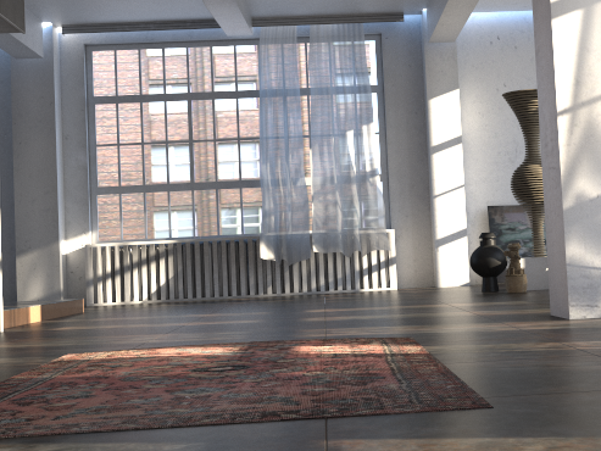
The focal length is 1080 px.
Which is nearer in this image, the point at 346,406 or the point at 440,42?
the point at 346,406

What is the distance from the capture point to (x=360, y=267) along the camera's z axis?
15.3m

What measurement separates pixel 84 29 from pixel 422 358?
39.3 feet

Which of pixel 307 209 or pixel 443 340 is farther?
pixel 307 209

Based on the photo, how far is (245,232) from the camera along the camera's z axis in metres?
15.6

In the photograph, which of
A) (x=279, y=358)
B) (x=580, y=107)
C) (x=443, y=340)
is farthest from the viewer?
(x=580, y=107)

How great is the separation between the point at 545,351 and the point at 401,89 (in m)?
11.3

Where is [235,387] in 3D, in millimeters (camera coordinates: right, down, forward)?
(-226, 575, 3908)

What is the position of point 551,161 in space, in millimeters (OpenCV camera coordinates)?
(1642, -418, 6948)

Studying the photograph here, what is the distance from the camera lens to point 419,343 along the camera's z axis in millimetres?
5493

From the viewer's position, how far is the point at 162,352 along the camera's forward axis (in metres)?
5.49

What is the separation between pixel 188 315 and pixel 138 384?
6387mm

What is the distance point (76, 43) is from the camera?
1581cm

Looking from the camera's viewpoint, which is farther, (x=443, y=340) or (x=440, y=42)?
(x=440, y=42)

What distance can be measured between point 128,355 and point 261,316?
13.0 ft

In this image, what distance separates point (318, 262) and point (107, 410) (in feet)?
38.8

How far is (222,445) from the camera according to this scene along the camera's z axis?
2694mm

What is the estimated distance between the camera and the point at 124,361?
5183mm

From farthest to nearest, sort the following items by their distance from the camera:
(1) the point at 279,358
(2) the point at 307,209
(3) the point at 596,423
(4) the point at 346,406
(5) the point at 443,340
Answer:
(2) the point at 307,209 → (5) the point at 443,340 → (1) the point at 279,358 → (4) the point at 346,406 → (3) the point at 596,423

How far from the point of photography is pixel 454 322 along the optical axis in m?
7.03

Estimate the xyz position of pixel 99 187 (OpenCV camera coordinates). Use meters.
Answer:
(-2.85, -0.55, 15.69)

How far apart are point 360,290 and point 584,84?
878cm

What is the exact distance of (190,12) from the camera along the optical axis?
15.0 meters
